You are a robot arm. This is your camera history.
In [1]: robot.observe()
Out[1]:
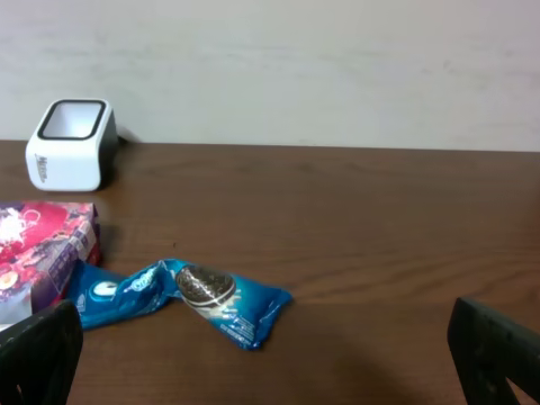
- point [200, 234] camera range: 39.0 centimetres
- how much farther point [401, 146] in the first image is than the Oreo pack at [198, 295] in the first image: 33.7 centimetres
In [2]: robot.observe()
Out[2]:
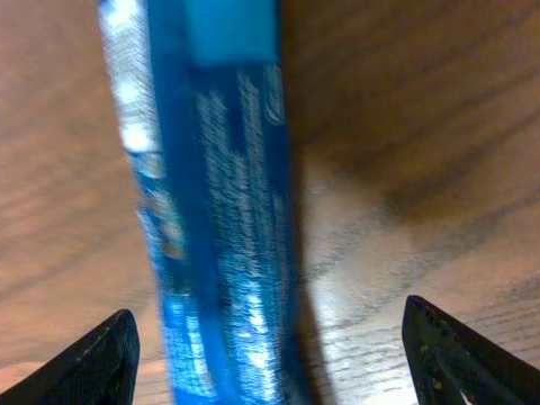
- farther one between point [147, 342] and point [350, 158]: point [147, 342]
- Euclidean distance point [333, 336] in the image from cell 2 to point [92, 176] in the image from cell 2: 10.5 centimetres
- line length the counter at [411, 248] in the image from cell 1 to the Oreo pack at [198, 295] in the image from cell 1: 22.9 centimetres
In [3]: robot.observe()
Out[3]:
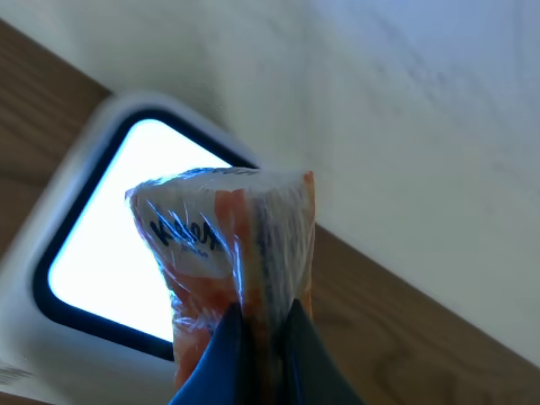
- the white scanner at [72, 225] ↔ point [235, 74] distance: 11.8 centimetres
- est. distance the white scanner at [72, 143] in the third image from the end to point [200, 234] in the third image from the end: 19.7 centimetres
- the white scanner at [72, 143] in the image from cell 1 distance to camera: 42.8 centimetres
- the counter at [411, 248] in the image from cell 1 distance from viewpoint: 38.1 centimetres
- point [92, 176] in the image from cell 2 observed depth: 13.4 centimetres
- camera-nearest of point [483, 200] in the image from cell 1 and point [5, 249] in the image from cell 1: point [5, 249] in the image from cell 1
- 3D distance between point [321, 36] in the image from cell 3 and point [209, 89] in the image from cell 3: 7.0 centimetres
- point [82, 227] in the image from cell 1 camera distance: 30.9 centimetres
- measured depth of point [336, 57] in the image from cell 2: 10.8 centimetres
